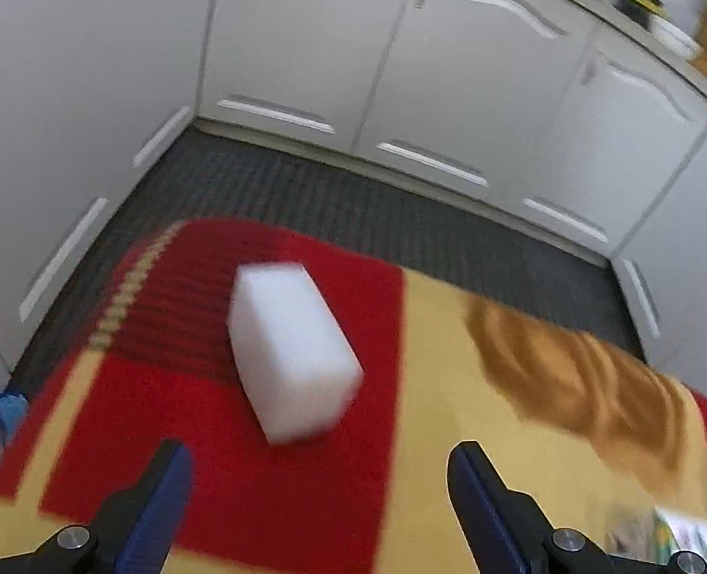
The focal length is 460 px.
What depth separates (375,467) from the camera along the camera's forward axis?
0.17m

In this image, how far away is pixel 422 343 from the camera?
22.7 cm

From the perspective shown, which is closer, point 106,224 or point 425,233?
point 106,224

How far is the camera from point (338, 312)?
0.22 meters

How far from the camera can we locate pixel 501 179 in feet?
4.07

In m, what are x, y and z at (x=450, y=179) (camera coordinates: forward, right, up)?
(1.253, 0.275, 0.309)

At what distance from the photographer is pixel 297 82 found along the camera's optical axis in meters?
1.10

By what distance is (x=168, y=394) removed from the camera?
6.63 inches

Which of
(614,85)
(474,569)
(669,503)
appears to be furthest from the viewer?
(614,85)

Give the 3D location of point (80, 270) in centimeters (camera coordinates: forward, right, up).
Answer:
(77.3, -52.6, 4.6)

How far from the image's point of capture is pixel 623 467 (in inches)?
8.31

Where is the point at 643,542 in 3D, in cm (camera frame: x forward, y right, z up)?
(15.0, 13.4, -10.9)

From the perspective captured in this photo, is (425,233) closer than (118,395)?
No

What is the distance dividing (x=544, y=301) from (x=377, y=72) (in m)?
0.74

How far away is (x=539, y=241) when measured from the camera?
136.5 cm

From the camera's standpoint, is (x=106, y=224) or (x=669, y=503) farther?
(x=106, y=224)

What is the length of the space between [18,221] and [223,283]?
48.1 cm

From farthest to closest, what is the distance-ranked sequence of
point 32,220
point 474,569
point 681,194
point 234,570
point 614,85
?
point 681,194 > point 614,85 > point 32,220 > point 474,569 > point 234,570

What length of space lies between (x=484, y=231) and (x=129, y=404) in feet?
4.08

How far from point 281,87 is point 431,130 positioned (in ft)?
1.34

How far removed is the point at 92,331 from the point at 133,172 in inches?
32.52

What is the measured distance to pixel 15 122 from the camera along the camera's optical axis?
0.42m

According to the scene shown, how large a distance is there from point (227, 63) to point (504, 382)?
1131 mm
